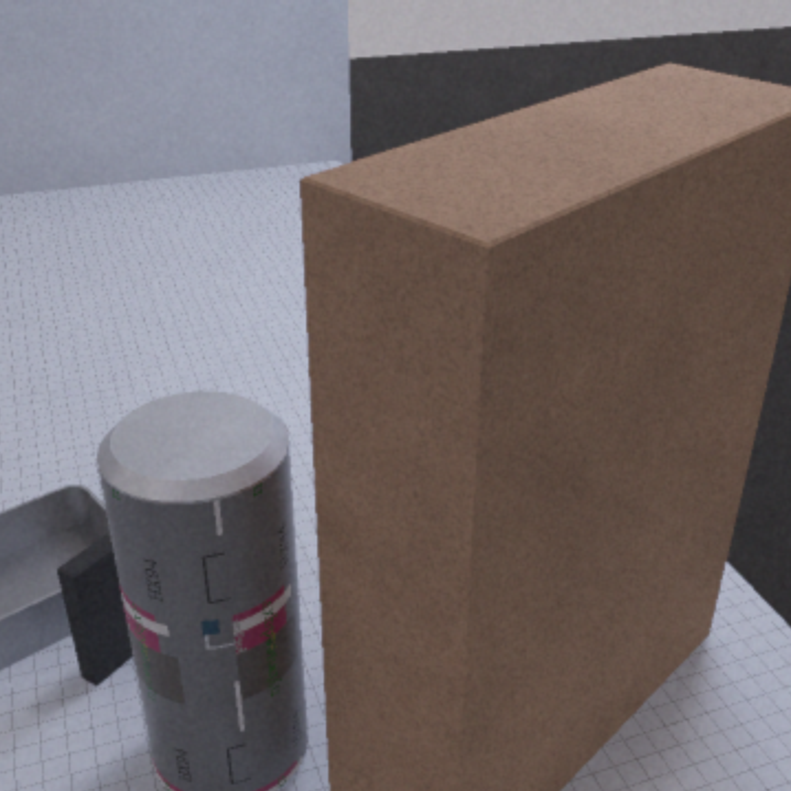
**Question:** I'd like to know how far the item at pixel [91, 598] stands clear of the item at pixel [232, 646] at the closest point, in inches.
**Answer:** 1.4

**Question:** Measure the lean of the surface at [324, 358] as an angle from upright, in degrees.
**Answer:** 0

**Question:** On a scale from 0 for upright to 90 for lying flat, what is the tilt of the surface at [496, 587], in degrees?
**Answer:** 0

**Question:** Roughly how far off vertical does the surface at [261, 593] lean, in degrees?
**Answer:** 0

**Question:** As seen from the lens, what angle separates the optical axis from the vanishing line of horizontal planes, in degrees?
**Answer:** 31

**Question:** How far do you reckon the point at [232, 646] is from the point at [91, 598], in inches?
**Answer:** 3.6

